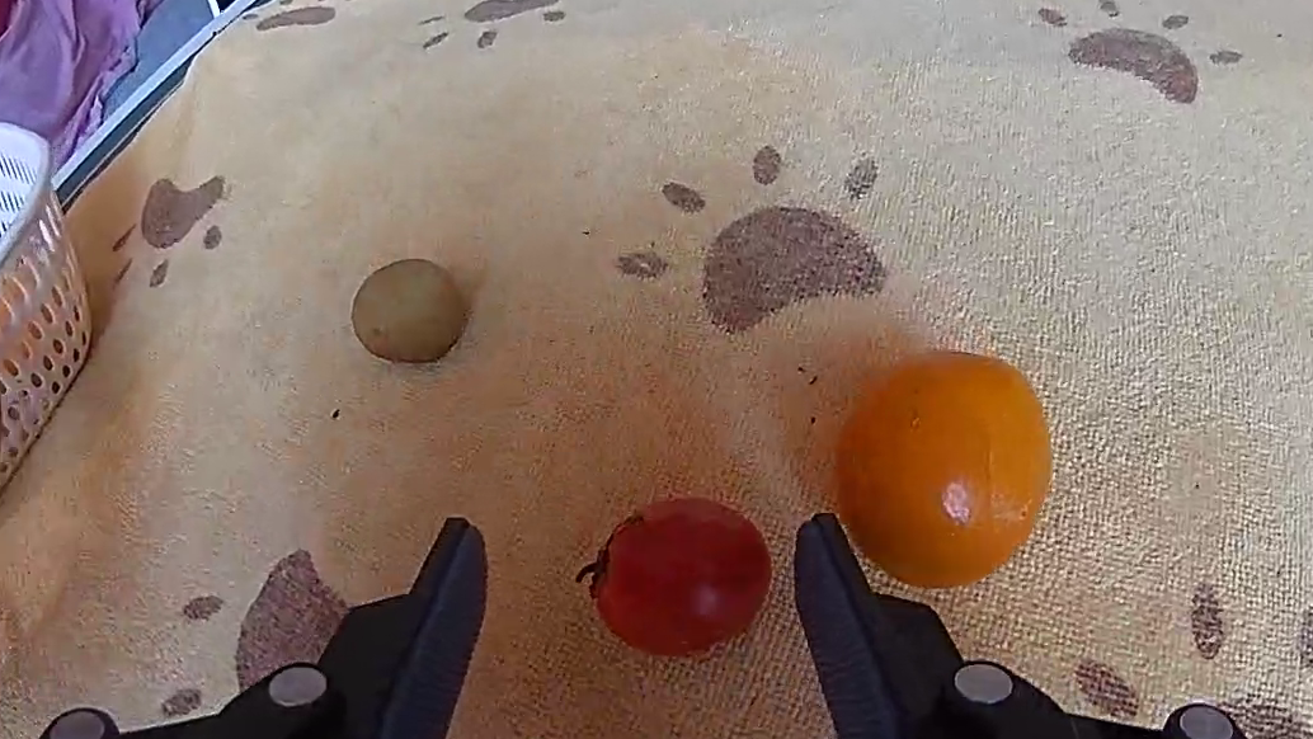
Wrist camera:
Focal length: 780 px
Would the test x > width / 2 evaluate to true for the orange at 946,446? Answer in JSON.
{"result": "yes"}

Because of the orange at 946,446, which side of the frame is the safe lane, left or right? Answer in JSON.
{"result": "left"}

In top-left-origin pixel coordinates, is the y of the orange at 946,446 minus the y of the small red tomato at 678,577 positive or negative? Answer in JSON.
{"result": "negative"}

Reading the image from its top edge downward, does the small red tomato at 678,577 come after the orange at 946,446? Answer in JSON.
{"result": "yes"}

